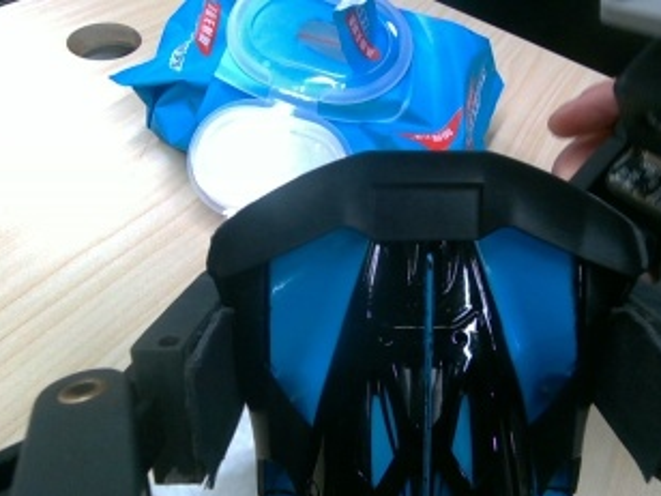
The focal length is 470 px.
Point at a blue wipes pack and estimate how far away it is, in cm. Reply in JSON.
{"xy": [282, 84], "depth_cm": 24.6}
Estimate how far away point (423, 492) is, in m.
0.080
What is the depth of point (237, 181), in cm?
24.3
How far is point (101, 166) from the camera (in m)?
0.267
